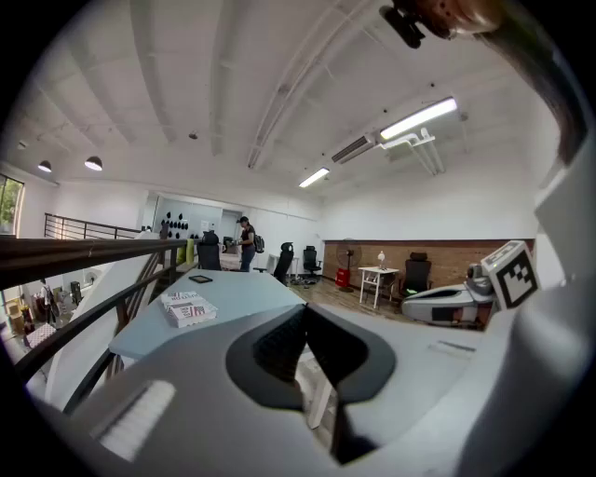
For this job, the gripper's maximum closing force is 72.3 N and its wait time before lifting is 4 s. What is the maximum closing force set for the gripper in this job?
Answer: The maximum closing force is 72.3 N.
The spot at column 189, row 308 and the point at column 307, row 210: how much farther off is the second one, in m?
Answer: 4.55 m
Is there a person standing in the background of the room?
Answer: Yes, there is.
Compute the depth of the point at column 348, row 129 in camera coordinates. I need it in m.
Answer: 2.25 m
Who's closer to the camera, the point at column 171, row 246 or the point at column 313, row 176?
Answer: the point at column 171, row 246
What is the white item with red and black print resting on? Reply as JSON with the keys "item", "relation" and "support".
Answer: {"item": "white item with red and black print", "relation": "on", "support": "light blue-grey table"}
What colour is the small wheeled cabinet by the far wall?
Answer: The small cabinet is red.
